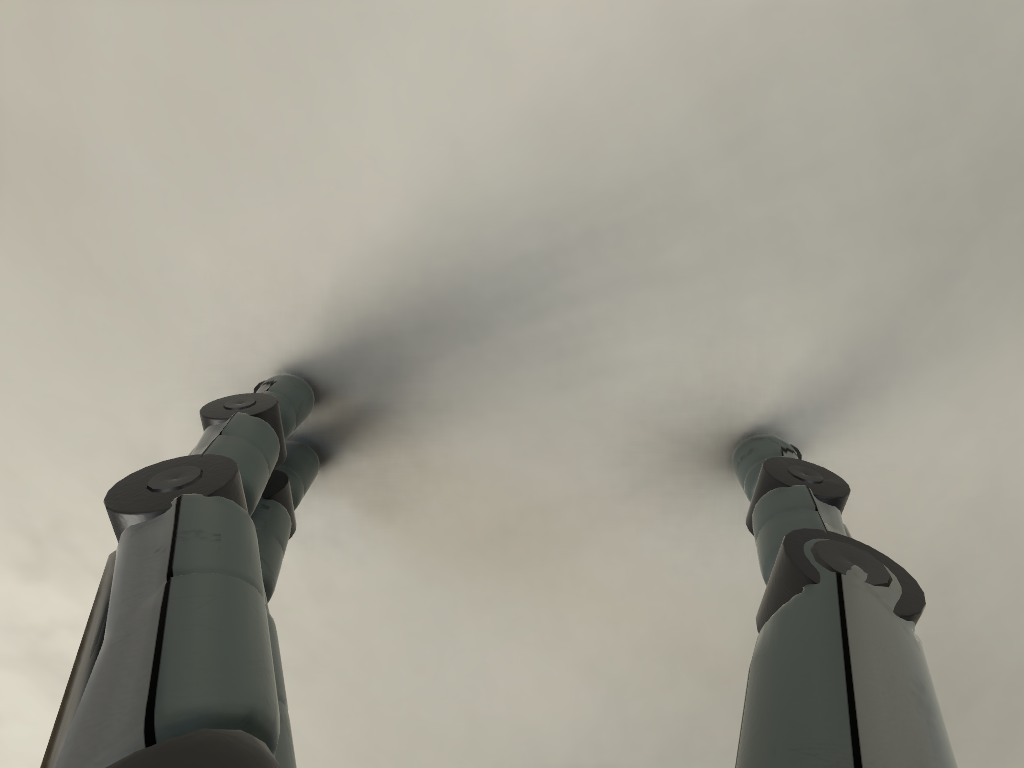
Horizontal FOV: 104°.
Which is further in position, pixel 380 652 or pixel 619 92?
pixel 380 652

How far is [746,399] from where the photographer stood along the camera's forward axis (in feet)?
0.41

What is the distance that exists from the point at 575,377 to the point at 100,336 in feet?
0.48

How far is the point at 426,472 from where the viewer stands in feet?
0.45

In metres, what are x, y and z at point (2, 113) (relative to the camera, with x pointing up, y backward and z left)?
(0.071, -0.106, 0.134)

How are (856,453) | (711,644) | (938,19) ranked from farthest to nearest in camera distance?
(711,644) > (856,453) > (938,19)

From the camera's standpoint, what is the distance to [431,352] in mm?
122

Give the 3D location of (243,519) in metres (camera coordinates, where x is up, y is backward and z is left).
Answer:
(-0.022, -0.065, 0.044)

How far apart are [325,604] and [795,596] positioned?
0.16m

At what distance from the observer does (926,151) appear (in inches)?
4.02

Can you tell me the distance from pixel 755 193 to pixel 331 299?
0.396 ft

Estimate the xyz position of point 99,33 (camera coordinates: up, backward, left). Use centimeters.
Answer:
(8.7, -10.0, 10.2)

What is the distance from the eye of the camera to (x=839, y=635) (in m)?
0.06

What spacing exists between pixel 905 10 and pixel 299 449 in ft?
0.64

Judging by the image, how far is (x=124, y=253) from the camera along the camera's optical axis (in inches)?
4.57

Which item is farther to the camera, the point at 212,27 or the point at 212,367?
the point at 212,367

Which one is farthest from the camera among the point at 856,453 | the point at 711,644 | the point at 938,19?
the point at 711,644

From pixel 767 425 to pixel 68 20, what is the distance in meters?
0.22

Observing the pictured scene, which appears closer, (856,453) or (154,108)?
(154,108)

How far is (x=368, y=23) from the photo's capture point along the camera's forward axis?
0.10 meters

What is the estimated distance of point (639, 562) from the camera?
0.14 meters

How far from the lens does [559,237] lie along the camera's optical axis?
111 mm

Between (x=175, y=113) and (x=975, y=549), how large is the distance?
280 mm
